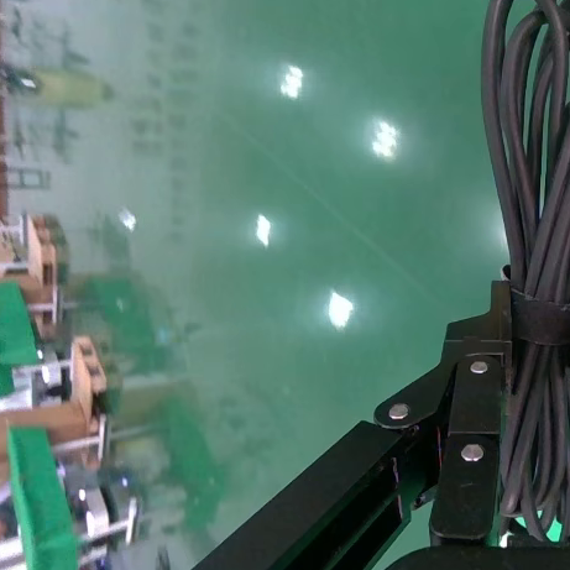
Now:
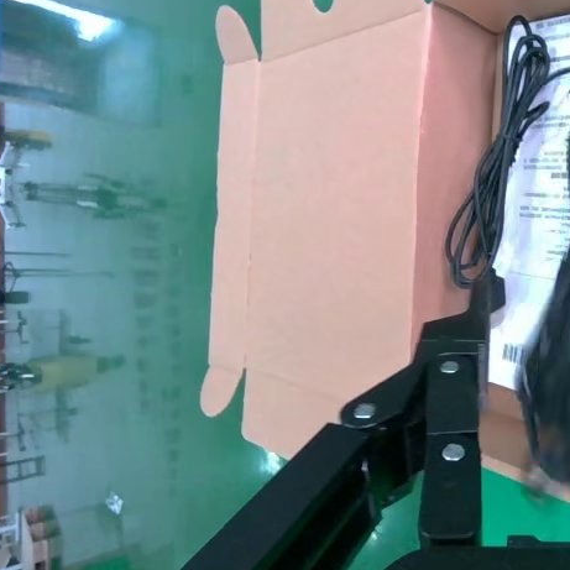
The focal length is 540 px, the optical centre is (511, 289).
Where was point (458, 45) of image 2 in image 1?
out of view
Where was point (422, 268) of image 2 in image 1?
out of view
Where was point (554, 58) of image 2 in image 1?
out of view
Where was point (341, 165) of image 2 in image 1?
out of view
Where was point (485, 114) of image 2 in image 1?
out of view
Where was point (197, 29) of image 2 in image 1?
out of view
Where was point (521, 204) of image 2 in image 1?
out of view
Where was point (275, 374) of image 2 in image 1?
out of view
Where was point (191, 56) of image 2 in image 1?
out of view
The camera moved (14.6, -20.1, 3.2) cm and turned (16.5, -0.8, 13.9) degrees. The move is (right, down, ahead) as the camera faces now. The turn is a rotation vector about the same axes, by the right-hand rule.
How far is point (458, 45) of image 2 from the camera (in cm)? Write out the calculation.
Same point in image 1: out of view, so can't triangulate
Depth ≈ 29.2 cm
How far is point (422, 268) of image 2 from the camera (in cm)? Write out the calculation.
Same point in image 1: out of view, so can't triangulate
Depth ≈ 29.1 cm
